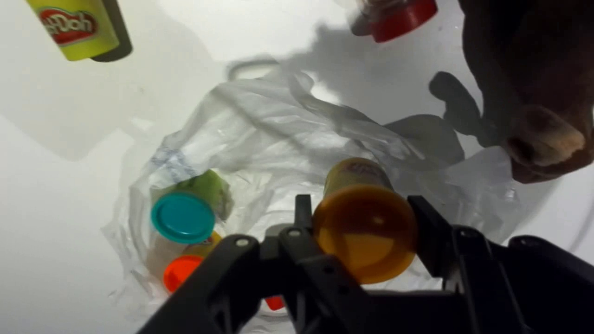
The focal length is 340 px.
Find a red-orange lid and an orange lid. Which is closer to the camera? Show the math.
Red-orange lid: at (405, 20), depth: about 21.4 cm
Orange lid: at (184, 265), depth: about 30.4 cm
Depths: 21.4 < 30.4
Closer to the camera: red-orange lid
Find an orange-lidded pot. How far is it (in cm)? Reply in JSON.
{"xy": [364, 215], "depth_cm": 15.2}
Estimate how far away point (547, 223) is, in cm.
33.0
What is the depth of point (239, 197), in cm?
32.0
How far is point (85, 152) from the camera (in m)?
0.32
